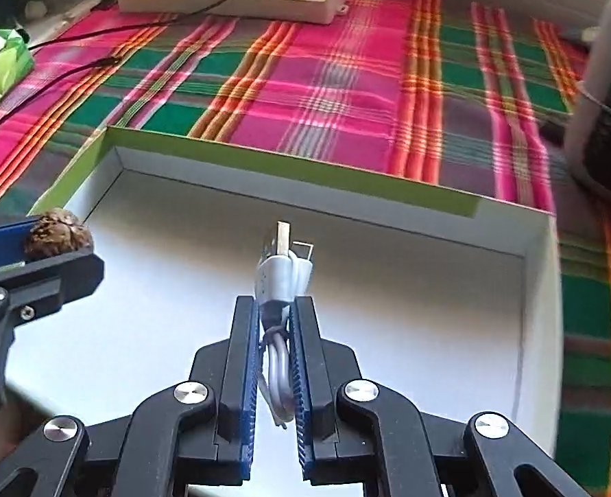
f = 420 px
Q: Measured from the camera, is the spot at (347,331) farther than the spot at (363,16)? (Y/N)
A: N
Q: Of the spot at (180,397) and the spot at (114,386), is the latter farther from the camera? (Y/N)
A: Y
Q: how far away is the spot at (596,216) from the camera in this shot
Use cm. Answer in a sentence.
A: The distance from the camera to the spot at (596,216) is 21.6 centimetres.
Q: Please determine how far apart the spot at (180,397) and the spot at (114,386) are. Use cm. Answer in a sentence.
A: The segment joining the spot at (180,397) and the spot at (114,386) has a length of 10.8 centimetres.
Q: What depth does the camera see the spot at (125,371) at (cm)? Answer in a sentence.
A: Seen from the camera, the spot at (125,371) lies at a depth of 16.9 centimetres.
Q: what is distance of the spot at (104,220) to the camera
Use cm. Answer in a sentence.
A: The spot at (104,220) lies at roughly 21.6 centimetres from the camera.
